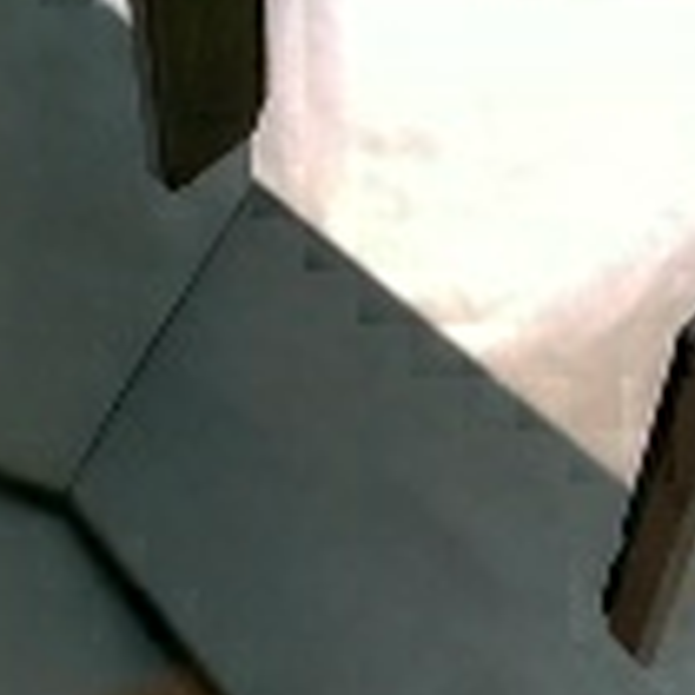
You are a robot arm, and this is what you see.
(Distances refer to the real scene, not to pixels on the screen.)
Point (29, 102) and point (526, 499) sit about 26.3 centimetres from each other.
The 3D distance between point (241, 122) and point (287, 546) comes to 29.2 centimetres.
From the viewpoint of this photo, point (29, 102) is 48.7 centimetres away.
The camera is separated from point (241, 122) by 16.8 centimetres.
In the comparison between point (56, 354) and point (585, 651), the closer to the camera is point (585, 651).
Measured from the camera, point (287, 546) is 44.5 centimetres away.
The z-distance from the camera to point (526, 499) is 46.6 centimetres.
The range from the camera to point (301, 360) is 52.3 centimetres.
